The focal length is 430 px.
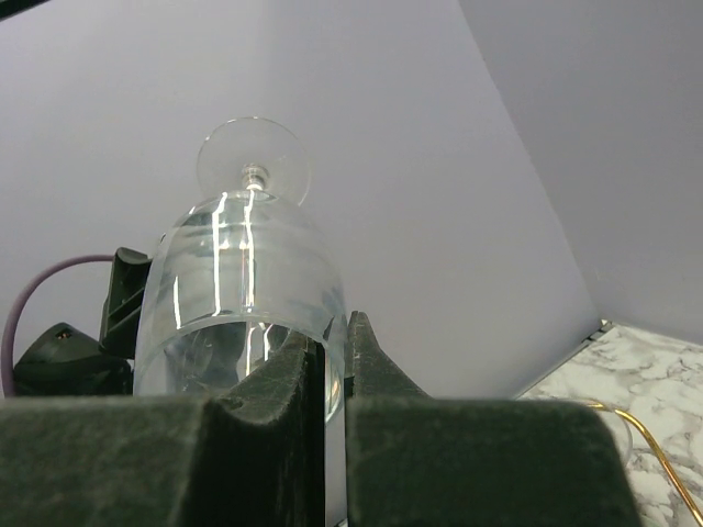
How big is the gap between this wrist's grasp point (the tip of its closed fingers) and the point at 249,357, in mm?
33

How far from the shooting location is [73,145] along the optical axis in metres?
0.61

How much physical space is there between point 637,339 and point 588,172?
1.061ft

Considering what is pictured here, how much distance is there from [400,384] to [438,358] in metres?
0.75

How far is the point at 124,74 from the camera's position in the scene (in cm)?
61.5

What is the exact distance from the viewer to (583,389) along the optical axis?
73.5 cm

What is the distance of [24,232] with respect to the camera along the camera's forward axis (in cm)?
60.0

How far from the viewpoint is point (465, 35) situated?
29.44 inches

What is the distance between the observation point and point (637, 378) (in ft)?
2.29

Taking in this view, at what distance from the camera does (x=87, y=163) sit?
0.61 meters

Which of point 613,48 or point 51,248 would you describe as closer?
point 613,48

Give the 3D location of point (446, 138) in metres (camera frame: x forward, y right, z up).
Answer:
(0.759, 0.162, 0.226)

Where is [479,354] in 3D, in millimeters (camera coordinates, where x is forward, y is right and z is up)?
(824, 239, -168)

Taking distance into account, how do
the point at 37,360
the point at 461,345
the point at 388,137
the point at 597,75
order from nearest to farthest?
1. the point at 37,360
2. the point at 597,75
3. the point at 388,137
4. the point at 461,345

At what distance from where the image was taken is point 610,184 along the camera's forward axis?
2.225 feet

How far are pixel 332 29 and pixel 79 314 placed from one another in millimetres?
587

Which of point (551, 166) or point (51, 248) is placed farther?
point (551, 166)

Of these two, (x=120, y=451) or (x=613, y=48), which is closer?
(x=120, y=451)

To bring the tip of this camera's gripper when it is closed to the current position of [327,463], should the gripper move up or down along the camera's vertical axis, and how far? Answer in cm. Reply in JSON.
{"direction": "down", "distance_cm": 33.2}

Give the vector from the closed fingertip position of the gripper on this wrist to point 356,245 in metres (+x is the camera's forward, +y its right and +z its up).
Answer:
(0.585, 0.008, 0.056)

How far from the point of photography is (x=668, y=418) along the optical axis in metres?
0.61

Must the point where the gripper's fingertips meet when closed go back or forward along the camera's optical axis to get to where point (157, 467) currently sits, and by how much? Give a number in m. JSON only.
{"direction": "back", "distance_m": 0.117}

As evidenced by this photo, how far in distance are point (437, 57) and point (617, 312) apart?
1.952ft

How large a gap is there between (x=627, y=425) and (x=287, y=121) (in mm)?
677

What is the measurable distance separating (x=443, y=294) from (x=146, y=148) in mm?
544

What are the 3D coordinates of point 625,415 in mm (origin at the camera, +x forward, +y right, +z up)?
(610, 388, -214)

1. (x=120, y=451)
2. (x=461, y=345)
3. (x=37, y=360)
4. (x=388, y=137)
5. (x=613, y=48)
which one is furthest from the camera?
(x=461, y=345)
